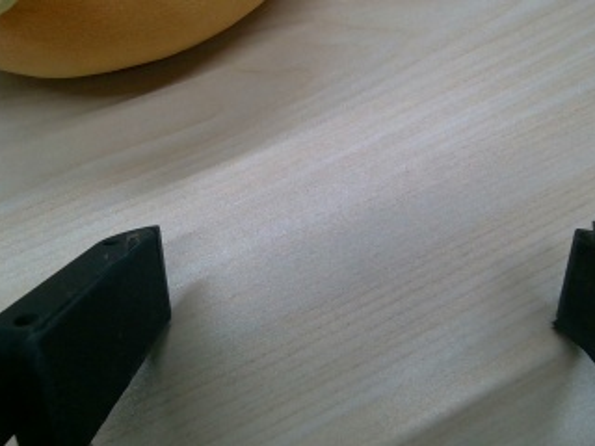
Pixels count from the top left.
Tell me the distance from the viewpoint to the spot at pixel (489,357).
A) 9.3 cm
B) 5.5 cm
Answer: A
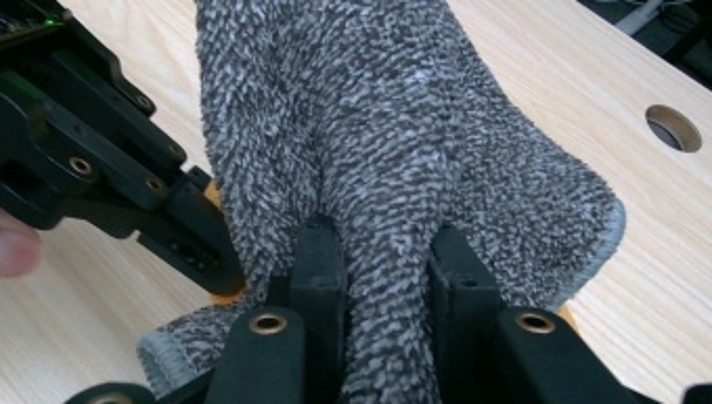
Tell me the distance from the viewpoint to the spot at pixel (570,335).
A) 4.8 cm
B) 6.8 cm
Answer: B
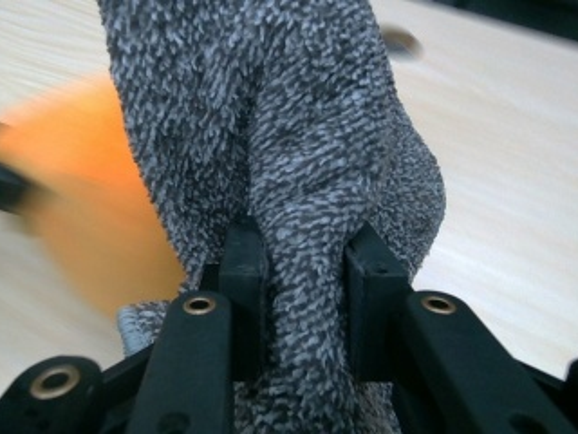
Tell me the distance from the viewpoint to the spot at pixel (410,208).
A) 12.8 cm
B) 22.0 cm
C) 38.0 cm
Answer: A
